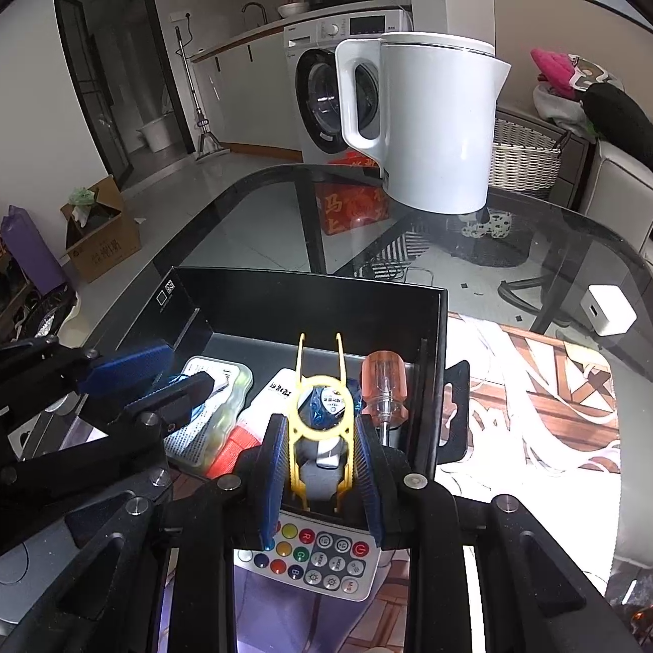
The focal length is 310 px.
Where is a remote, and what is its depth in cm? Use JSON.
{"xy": [313, 558], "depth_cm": 13.7}
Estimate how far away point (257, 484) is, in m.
0.078
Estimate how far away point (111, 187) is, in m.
1.084
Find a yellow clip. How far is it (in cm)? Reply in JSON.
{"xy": [318, 402], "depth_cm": 17.7}
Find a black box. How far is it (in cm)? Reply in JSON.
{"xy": [306, 297], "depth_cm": 17.5}
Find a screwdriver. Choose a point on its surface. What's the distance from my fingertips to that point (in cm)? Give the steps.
Where the fingertips would meet: pixel (322, 433), depth ≈ 12.9 cm
Screwdriver: pixel (383, 390), depth ≈ 17.2 cm
Forward = object depth − fingertip depth = 17.2 − 12.9 = 4.3 cm
Right of the fingertips ≈ 3.5 cm
Down from the fingertips ≈ -1.3 cm
Straight-line distance = √(forward² + right² + down²) = √(4.3² + 3.5² + (-1.3)²) = 5.7 cm
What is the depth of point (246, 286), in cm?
18.3
